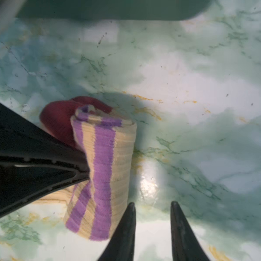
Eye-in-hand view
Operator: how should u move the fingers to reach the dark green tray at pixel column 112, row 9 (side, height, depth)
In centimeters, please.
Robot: left 3.4 centimetres, then up 11.7 centimetres, then forward 10.1 centimetres
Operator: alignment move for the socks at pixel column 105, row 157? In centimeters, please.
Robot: left 3.0 centimetres, then up 2.6 centimetres
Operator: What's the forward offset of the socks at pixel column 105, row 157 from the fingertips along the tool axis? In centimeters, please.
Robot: 1.8 centimetres
